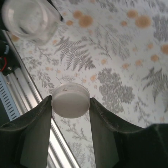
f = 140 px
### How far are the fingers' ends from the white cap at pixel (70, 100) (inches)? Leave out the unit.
0.4

